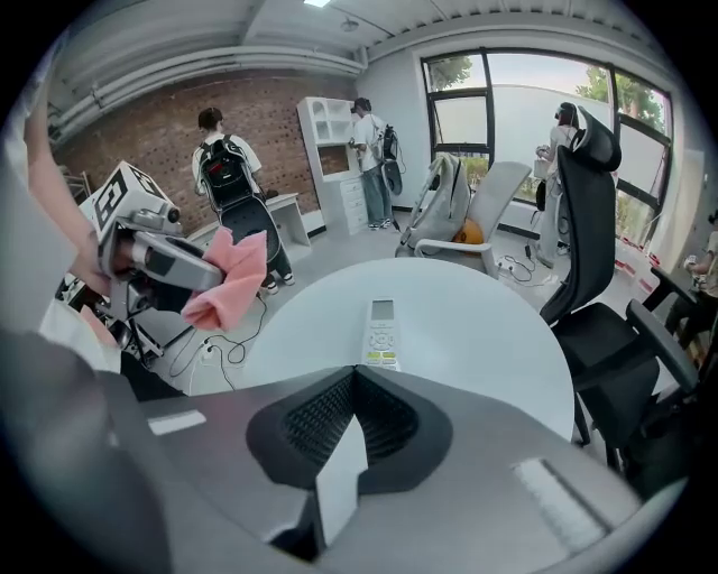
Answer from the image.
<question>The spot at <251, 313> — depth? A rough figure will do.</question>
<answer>About 139 cm.</answer>
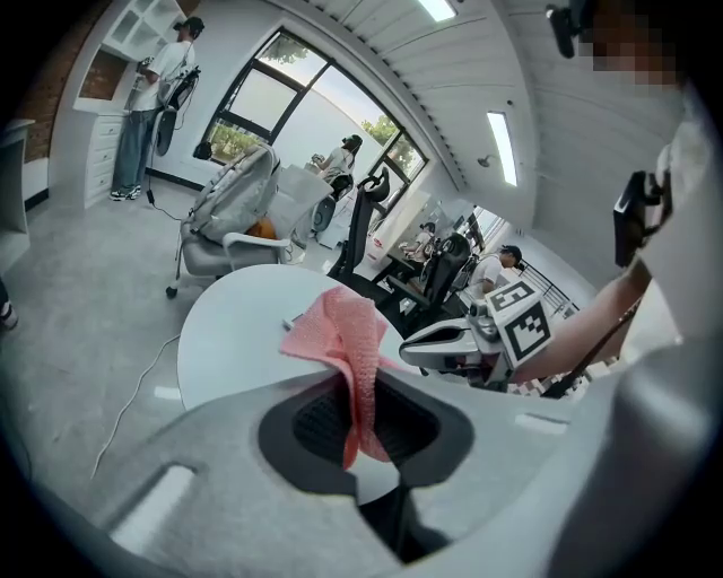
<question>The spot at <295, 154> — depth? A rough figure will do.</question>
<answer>About 216 cm.</answer>
